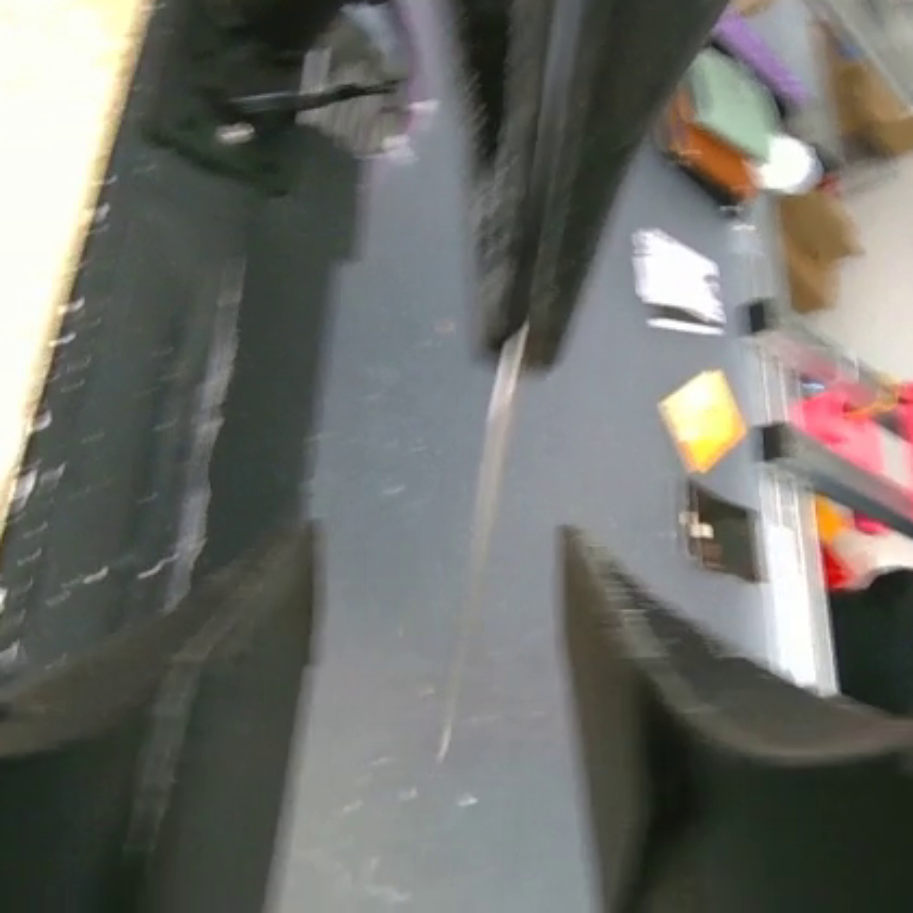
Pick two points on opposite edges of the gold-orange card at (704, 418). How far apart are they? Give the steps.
Physical span ≈ 5.8 cm
Endpoints: (688, 385), (721, 455)
Apparent span = sqrt((721 - 688)^2 + (455 - 385)^2) = 77 px
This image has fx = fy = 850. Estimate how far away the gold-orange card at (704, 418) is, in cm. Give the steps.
Depth = focal length * physical span / apparent span = 850 * 5.8 / 77 = 64.0 cm
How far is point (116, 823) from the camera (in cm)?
6.8
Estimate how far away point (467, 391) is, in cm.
44.7
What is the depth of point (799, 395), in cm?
72.7
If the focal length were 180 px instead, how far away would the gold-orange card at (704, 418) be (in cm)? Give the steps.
Depth = focal length * physical span / apparent span = 180 * 5.8 / 77 = 13.6 cm
